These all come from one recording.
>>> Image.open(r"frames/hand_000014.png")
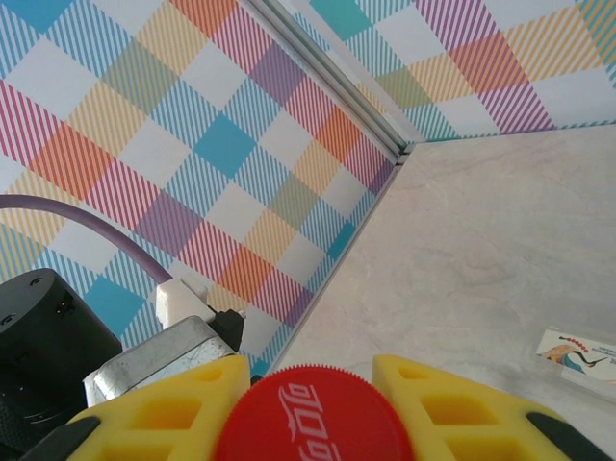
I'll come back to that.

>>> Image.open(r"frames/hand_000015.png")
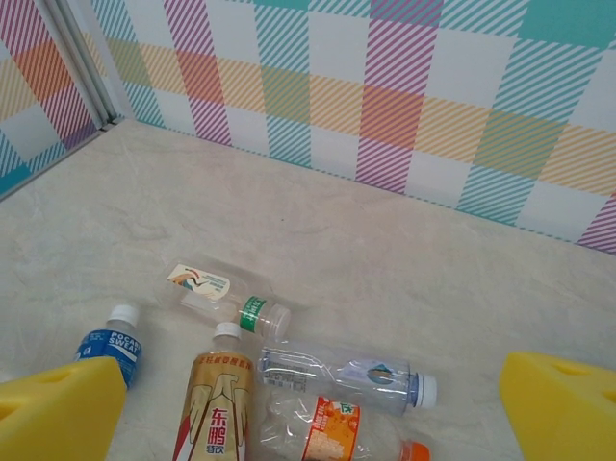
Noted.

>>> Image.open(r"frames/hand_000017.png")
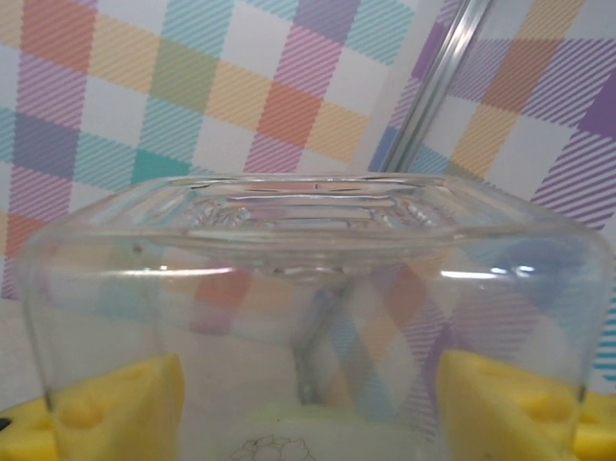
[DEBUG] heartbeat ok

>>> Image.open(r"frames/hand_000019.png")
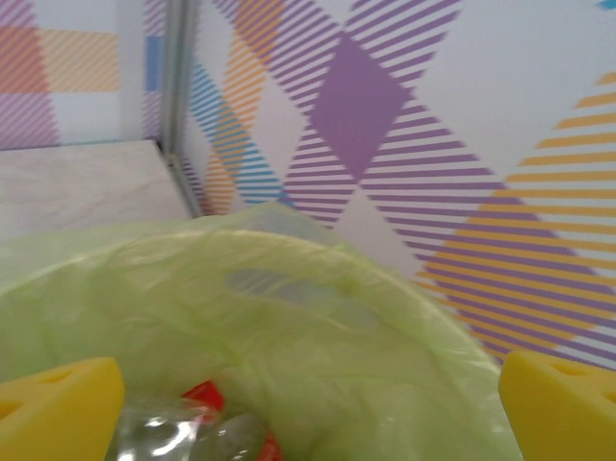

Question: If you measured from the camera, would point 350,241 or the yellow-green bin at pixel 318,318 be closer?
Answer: the yellow-green bin at pixel 318,318

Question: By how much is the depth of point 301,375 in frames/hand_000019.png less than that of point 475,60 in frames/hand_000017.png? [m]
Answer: 0.321 m

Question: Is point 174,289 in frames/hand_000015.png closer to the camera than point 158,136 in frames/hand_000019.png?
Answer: yes

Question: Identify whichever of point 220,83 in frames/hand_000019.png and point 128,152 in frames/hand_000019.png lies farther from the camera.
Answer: point 128,152 in frames/hand_000019.png

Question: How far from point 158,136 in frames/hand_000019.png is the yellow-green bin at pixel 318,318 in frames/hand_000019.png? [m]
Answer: approximately 0.552 m

